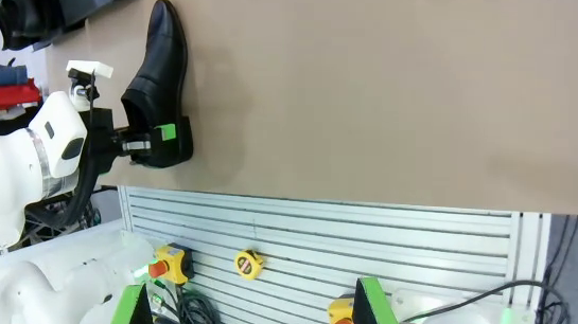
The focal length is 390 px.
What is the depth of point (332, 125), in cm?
45.4
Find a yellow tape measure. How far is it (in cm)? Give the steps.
Location: (247, 262)
Edges: (237, 253), (258, 274)
Size in pixels = √((258 − 237)² + (274 − 253)²) = 30 px
True size ≈ 6.0 cm
Depth = focal length × true size / size in pixels = 390 × 6.0 / 30 = 78.0 cm
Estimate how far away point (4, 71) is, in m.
1.550
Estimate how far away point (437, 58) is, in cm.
35.3
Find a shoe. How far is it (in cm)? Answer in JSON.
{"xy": [153, 97], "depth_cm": 55.2}
